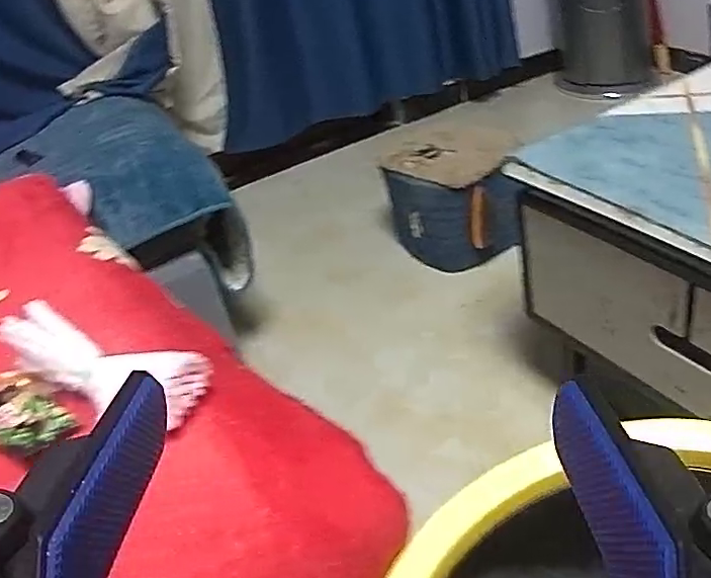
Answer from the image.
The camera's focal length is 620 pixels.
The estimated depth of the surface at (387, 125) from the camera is 7.3 feet.
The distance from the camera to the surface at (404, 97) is 7.1 feet.
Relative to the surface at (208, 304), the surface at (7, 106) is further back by 1.3 feet.
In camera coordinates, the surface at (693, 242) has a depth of 2.0 feet.
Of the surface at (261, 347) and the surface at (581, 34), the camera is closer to the surface at (261, 347).
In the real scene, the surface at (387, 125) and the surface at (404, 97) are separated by 0.4 feet, point to point.
